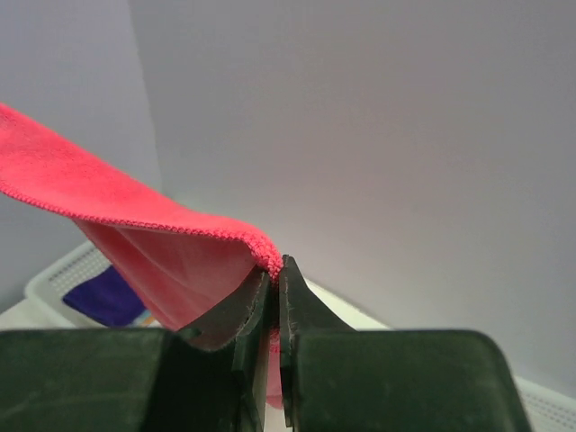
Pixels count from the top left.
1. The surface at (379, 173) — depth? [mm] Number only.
594
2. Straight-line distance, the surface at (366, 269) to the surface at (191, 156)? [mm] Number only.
494
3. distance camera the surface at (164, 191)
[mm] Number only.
1012
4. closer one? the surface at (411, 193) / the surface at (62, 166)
surface at (62, 166)
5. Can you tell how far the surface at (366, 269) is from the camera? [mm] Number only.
733
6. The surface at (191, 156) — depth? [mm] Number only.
869
